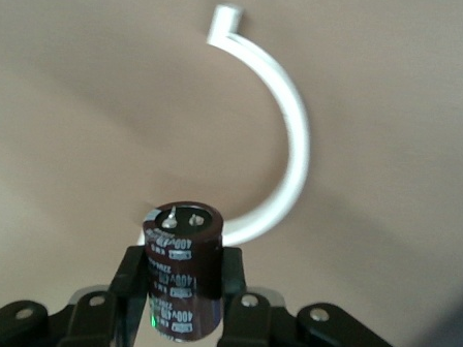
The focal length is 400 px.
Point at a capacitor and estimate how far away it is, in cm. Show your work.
Pixel: (183, 271)
Edge pixels: (182, 201), (182, 341)
Size in the image = 341 - 201 = 140 px
Actual size ~ 5.1 cm
Depth = focal length * actual size / size in the image = 400 * 5.1 / 140 = 14.6 cm
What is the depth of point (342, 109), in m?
0.27
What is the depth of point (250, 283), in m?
0.34
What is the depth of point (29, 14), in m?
0.31
